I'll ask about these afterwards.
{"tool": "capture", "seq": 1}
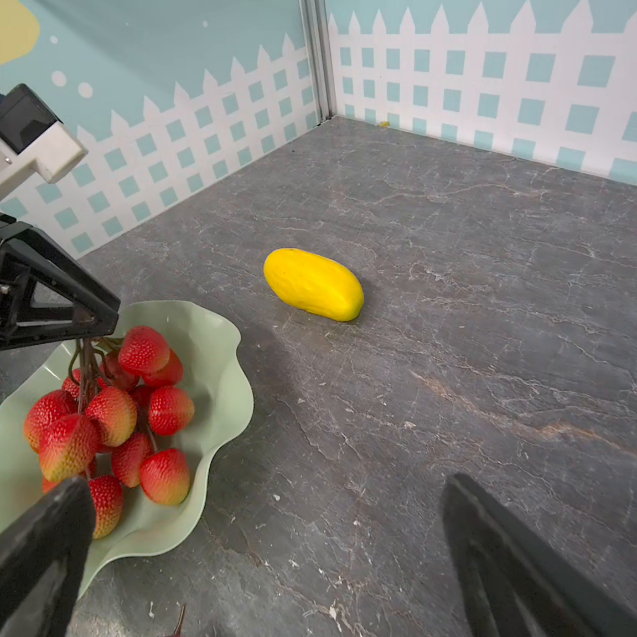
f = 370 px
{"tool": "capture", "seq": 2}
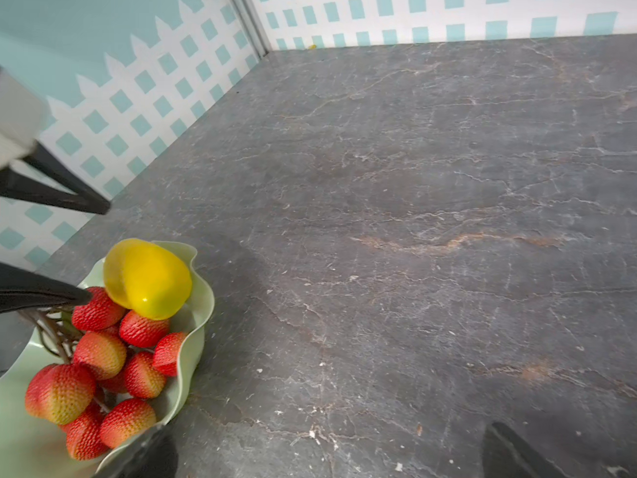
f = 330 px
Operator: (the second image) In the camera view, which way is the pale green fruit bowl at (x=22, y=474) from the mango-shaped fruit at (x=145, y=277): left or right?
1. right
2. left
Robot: 2.
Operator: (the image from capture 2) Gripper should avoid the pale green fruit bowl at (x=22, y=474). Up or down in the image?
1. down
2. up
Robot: 2.
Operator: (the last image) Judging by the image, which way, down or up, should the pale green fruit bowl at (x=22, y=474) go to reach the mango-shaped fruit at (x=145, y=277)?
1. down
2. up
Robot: 2.
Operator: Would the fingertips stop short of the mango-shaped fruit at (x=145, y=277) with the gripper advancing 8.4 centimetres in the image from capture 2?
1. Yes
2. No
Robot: 1.
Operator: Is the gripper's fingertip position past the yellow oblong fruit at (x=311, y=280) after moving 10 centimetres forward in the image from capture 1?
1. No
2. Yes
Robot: 1.
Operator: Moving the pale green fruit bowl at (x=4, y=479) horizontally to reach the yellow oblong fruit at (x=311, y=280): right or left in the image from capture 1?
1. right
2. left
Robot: 1.
